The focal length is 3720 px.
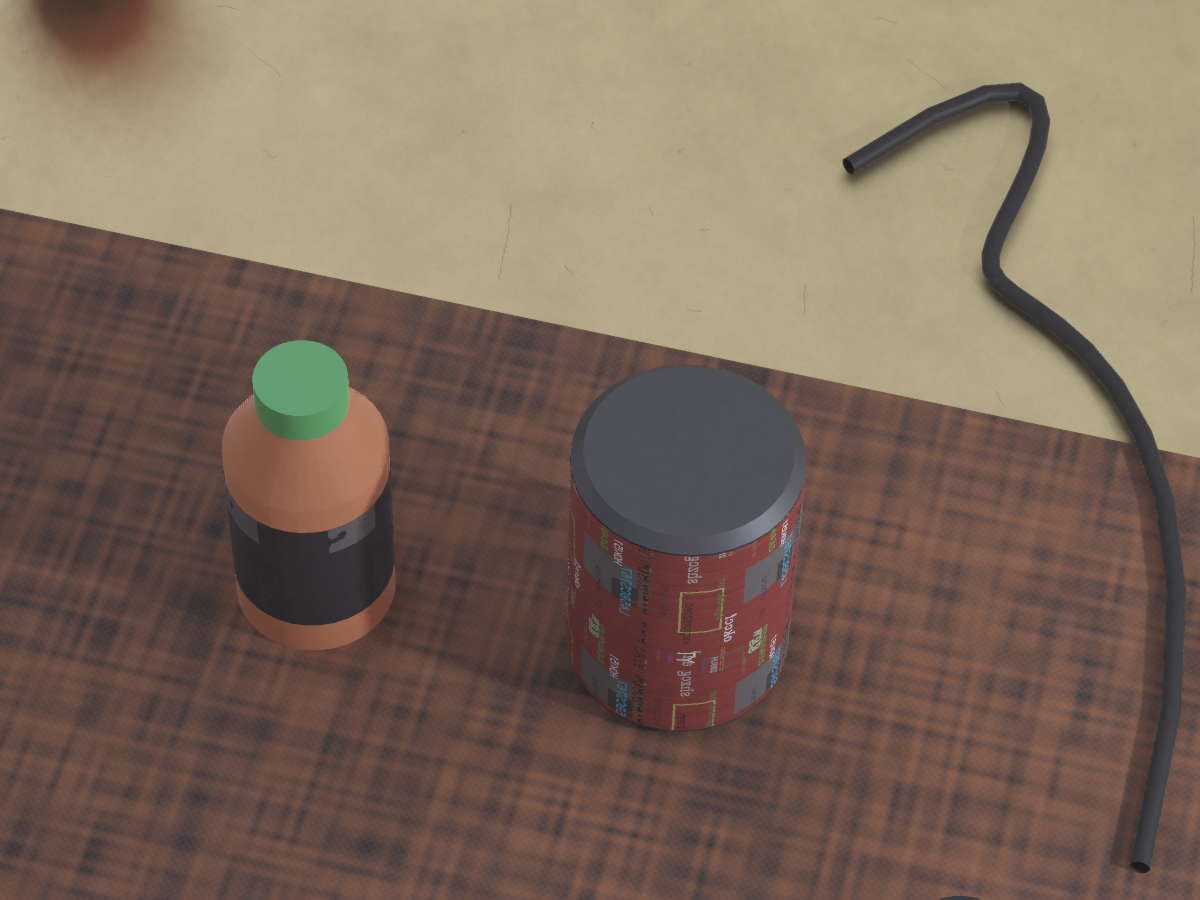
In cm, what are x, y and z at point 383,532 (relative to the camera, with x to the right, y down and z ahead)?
(-7.1, 2.7, 121.9)

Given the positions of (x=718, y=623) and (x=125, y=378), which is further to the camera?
(x=125, y=378)

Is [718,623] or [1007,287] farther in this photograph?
[1007,287]

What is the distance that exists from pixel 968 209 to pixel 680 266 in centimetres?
11.0

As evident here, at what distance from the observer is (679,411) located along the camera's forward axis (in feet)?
3.843

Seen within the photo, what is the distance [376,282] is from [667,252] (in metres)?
0.106

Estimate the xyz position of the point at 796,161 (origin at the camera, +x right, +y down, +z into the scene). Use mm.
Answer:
(73, -107, 1380)

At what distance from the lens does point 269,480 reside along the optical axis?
3.874ft

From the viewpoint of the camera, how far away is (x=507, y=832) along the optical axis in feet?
3.958

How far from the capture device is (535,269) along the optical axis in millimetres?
1347

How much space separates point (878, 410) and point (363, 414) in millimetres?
211

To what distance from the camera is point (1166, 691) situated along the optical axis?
4.055 ft

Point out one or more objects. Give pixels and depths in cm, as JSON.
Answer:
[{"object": "bottle", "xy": [309, 501], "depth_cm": 118.2}]

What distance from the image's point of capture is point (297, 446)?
3.853 ft

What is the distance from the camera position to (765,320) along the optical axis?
52.56 inches

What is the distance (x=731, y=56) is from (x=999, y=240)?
0.441 ft

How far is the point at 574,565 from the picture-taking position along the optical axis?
3.913ft
